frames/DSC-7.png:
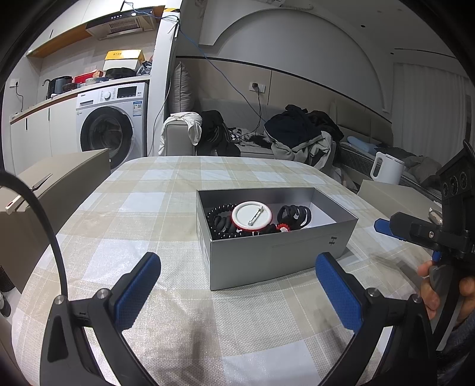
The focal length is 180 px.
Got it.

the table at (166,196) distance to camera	329 millimetres
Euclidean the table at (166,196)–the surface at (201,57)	1785 millimetres
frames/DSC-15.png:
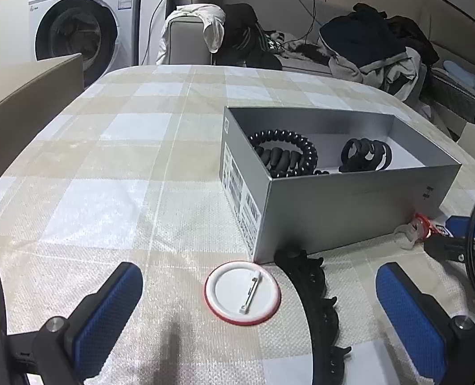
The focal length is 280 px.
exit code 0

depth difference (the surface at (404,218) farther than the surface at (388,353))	68 millimetres
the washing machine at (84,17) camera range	947 millimetres
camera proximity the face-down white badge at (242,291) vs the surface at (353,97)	The face-down white badge at (242,291)
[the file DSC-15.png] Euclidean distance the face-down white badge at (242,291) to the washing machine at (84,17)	1393 millimetres
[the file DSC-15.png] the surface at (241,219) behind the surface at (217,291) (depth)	35 millimetres
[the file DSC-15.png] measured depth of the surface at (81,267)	149 millimetres
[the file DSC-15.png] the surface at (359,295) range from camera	151 millimetres
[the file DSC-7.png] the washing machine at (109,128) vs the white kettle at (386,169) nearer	The white kettle
